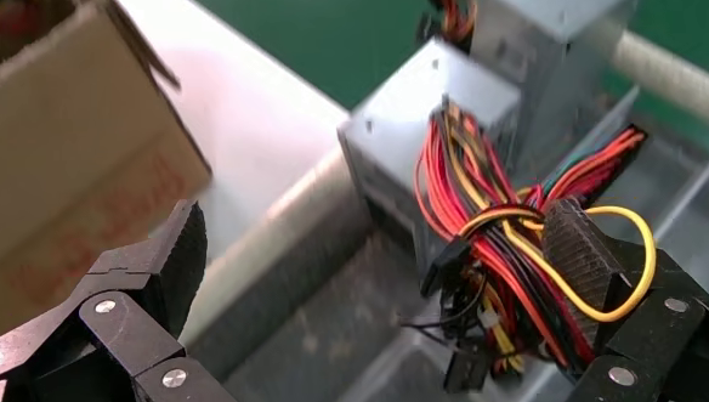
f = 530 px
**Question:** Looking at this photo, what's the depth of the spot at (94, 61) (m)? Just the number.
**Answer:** 0.402

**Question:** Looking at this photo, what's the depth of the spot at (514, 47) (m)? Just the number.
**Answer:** 0.327

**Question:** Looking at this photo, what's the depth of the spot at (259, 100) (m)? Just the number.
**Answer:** 0.670

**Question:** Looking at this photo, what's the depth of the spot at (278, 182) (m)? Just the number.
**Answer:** 0.621

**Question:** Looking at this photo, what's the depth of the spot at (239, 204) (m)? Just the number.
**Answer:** 0.613

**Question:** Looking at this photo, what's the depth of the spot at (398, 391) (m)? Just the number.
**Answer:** 0.397

